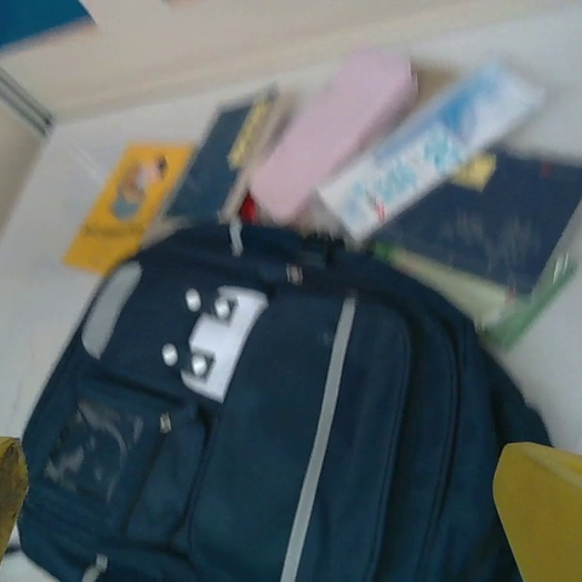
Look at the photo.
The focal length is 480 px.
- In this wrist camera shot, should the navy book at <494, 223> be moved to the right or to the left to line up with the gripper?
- Left.
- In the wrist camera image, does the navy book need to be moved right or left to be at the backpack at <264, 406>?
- Left.
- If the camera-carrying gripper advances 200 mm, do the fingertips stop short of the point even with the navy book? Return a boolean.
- True
